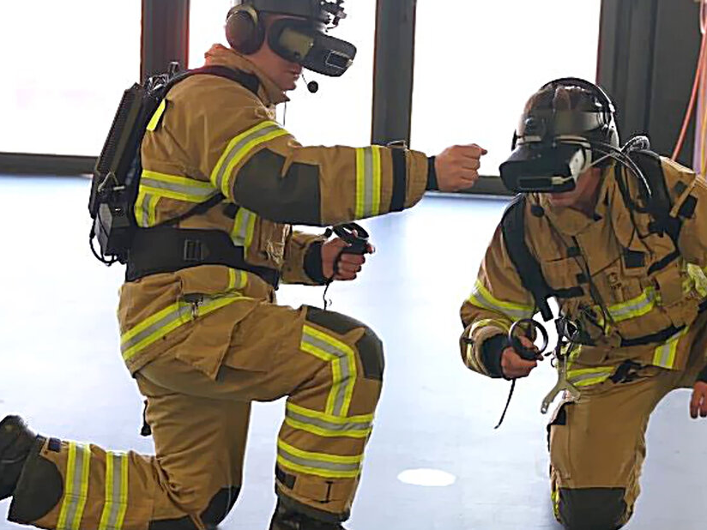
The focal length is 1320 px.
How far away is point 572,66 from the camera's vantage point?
913 cm

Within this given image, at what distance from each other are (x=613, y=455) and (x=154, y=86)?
4.17ft

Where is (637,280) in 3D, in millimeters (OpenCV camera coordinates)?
(597, 33, 2751)

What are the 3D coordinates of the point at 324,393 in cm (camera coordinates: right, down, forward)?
(-5, 24, 245)

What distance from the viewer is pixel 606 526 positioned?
9.34 ft

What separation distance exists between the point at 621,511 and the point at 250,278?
0.98 metres

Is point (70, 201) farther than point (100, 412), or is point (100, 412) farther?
point (70, 201)

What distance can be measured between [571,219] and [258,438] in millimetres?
1165

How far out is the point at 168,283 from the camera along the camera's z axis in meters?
2.49

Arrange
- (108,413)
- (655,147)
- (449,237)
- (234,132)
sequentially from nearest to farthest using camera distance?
(234,132) < (108,413) < (449,237) < (655,147)

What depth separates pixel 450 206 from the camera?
837 centimetres

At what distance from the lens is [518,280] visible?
9.10 ft

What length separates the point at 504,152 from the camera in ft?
30.2

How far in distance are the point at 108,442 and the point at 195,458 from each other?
0.79 m

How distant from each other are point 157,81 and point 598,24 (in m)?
6.63

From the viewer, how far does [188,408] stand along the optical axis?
266cm

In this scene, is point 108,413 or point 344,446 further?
point 108,413

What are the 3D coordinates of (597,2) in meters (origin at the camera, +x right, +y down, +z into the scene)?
(1.67, -1.79, 8.95)

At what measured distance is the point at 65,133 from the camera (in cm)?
947

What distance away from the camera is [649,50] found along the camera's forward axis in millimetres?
8601

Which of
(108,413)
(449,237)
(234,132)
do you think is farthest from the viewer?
(449,237)

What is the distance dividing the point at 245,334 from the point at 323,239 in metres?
0.45

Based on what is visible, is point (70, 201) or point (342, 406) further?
point (70, 201)
